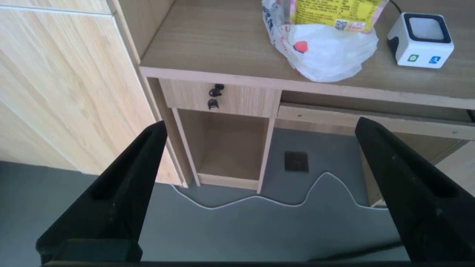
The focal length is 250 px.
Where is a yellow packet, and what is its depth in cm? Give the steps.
Position in the image: (352, 15)
Endpoints: (290, 16), (378, 16)
Size in the image = 378 - 290 = 88 px
Physical size ≈ 16.0 cm
Depth = focal length * physical size / size in the image = 250 * 16.0 / 88 = 45.5 cm
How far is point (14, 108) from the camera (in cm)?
71.4
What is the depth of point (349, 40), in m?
0.443
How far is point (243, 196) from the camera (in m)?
1.073
